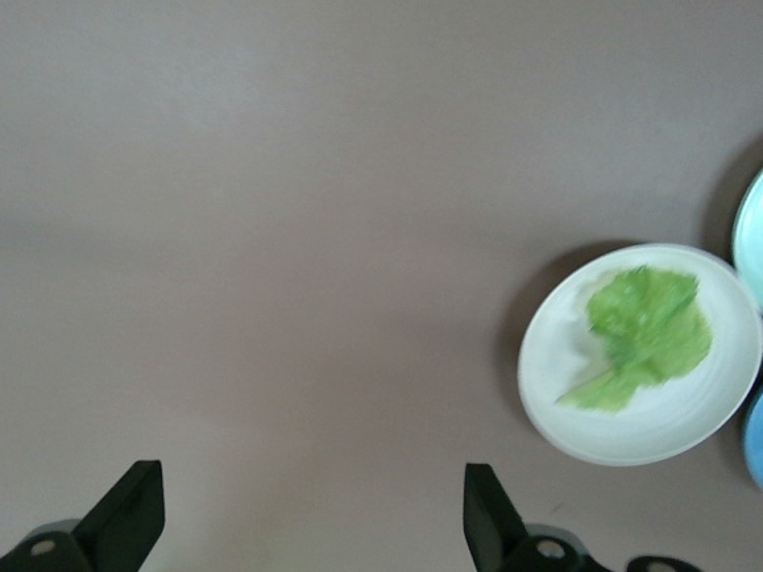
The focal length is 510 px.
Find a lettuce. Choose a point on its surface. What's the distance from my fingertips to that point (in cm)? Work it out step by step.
Where the fingertips would meet: at (313, 491), depth ≈ 16.4 cm
Lettuce: at (650, 324), depth ≈ 48.4 cm
Ahead = object depth - fingertip depth = 48.4 - 16.4 = 32.0 cm
Right of the fingertips ≈ 30.1 cm
Down from the fingertips ≈ -3.7 cm
Total distance = √(ahead² + right² + down²) = √(32.0² + 30.1² + (-3.7)²) = 44.1 cm
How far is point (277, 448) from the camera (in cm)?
56.0
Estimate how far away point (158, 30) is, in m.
0.448
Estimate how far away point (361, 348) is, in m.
0.523
